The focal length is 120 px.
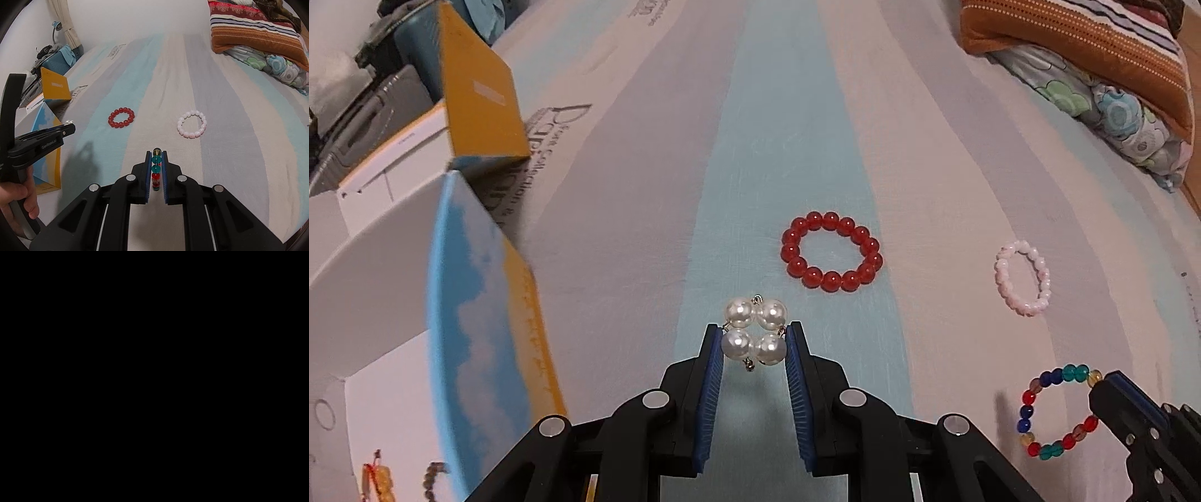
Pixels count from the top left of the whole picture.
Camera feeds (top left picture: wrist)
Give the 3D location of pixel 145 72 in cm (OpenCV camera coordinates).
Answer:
(-5.0, -22.4, 46.2)

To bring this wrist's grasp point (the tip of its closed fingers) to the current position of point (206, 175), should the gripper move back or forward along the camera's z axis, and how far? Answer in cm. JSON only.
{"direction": "forward", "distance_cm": 5.7}

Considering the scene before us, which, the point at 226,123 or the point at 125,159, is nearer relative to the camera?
the point at 125,159

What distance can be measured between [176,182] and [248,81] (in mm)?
523

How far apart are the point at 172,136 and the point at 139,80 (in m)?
0.282

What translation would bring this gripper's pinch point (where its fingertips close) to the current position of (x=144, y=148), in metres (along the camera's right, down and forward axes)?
(-0.027, 0.009, 0.107)

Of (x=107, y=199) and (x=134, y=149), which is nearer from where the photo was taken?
(x=107, y=199)

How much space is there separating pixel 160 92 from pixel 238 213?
1.157ft

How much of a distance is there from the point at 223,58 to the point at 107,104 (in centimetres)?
63.3

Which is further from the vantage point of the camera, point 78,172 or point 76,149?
point 76,149

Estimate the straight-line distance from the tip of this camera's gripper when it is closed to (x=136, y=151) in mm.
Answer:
117

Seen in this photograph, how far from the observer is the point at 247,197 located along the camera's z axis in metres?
0.141

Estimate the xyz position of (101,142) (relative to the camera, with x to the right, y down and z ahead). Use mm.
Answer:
(-135, 38, 261)

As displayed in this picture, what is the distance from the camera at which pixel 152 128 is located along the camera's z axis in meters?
0.268

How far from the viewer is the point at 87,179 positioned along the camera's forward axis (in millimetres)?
203

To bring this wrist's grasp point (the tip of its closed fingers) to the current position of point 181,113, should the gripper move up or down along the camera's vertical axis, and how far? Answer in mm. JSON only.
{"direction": "up", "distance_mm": 68}

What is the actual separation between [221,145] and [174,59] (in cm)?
48.0

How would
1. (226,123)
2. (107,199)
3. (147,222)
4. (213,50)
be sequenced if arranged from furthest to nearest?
1. (213,50)
2. (226,123)
3. (147,222)
4. (107,199)

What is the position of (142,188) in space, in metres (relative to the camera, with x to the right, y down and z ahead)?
(-0.010, 0.041, 0.070)

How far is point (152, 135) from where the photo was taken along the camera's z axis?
0.257 metres

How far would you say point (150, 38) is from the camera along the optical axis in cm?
80.8

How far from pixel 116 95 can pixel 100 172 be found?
258 mm

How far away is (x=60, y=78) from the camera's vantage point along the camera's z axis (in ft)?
1.156

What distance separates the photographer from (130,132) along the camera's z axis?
26.9cm

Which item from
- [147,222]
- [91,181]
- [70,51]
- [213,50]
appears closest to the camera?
[147,222]

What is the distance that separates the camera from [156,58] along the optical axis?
550 mm

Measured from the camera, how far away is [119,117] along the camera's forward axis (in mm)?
306
